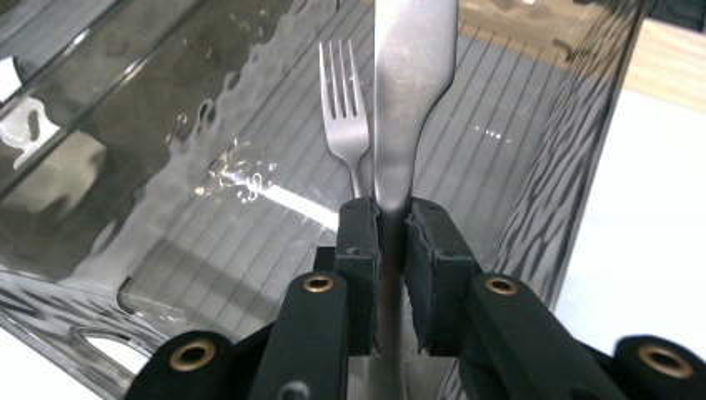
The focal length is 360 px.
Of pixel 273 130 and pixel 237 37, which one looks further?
pixel 273 130

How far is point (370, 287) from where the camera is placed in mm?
74

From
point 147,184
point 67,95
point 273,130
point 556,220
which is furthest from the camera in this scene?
point 273,130

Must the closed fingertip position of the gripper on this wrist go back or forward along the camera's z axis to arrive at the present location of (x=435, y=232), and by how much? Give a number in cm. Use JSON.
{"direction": "back", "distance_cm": 2.9}

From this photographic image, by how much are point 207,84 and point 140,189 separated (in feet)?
0.179

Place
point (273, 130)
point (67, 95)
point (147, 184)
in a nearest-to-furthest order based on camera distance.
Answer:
point (67, 95), point (147, 184), point (273, 130)

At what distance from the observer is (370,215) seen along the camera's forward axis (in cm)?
9.3

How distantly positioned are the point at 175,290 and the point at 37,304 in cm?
6.0

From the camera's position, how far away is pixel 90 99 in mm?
140

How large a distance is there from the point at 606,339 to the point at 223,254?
0.179m

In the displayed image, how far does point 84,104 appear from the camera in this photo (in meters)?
0.139

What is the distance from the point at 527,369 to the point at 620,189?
0.592 ft

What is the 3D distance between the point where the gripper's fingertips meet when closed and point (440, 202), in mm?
80

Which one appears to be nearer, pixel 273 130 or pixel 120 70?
pixel 120 70

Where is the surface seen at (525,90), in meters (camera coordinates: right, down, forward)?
(0.102, -0.064, 0.212)

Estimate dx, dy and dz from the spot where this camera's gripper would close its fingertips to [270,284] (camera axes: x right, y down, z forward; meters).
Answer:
(-0.047, 0.033, 0.057)

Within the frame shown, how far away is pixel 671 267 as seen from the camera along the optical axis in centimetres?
16.9

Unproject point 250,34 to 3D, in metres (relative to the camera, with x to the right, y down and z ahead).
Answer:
(-0.049, -0.080, 0.174)

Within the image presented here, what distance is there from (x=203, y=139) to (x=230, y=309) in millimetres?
82

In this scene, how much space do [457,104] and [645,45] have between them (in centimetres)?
15.2

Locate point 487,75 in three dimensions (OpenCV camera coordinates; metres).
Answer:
(0.081, -0.074, 0.217)

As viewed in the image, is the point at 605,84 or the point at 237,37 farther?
the point at 237,37

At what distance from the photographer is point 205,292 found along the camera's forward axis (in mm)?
169

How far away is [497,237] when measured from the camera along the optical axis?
17.7cm

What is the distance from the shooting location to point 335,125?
0.660 feet

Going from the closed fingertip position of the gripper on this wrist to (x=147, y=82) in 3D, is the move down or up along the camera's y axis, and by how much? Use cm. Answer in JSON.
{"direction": "up", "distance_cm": 5.0}

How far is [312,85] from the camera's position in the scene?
0.702 ft
